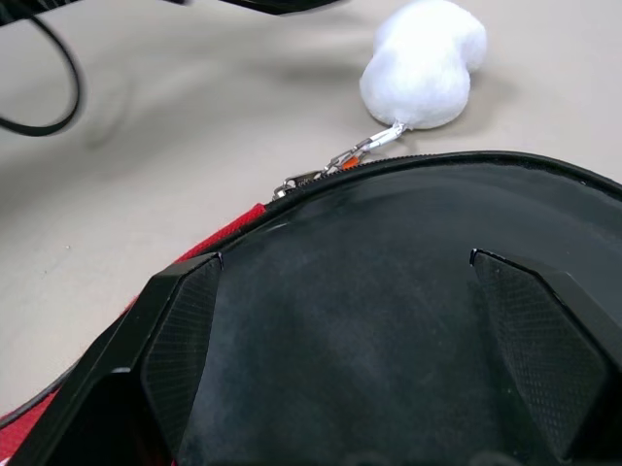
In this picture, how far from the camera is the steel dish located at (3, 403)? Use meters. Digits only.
no steel dish in this image
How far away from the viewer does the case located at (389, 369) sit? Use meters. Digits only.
0.104
